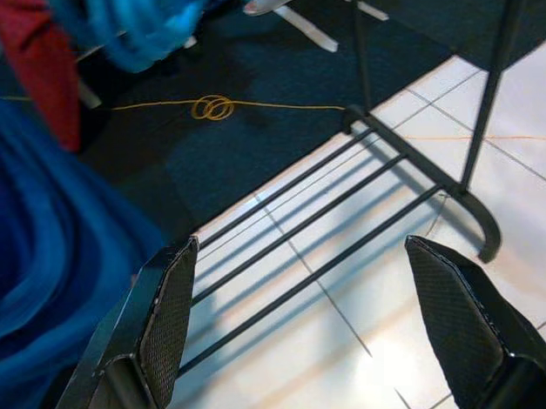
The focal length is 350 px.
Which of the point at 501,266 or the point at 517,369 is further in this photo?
the point at 501,266

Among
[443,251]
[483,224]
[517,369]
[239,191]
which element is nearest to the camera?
[517,369]

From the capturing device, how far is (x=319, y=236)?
839 mm

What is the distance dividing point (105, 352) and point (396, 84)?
1109mm

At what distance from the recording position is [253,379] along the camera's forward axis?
28.94 inches

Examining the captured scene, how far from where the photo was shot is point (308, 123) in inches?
41.61

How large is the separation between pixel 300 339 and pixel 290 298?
0.099m

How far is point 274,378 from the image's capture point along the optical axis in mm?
731

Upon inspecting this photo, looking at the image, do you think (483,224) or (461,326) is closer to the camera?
(461,326)

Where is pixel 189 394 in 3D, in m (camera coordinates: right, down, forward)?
(-0.175, 0.400, 0.731)

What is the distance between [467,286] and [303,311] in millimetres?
726

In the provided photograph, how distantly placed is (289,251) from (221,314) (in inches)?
8.39

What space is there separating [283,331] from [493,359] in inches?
28.96

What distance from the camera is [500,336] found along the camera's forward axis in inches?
2.74

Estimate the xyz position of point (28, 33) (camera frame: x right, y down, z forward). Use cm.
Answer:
(-68.9, -48.2, 97.1)

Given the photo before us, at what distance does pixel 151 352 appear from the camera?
0.236ft

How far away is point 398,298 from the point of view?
2.467 feet

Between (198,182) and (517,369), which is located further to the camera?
(198,182)

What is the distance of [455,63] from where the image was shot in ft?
3.318

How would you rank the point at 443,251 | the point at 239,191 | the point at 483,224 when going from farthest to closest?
the point at 239,191 → the point at 483,224 → the point at 443,251

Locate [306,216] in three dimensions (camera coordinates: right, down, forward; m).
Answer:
(0.083, 0.030, 0.873)

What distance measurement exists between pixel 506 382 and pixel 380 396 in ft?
2.341

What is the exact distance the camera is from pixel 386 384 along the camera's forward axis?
684 millimetres
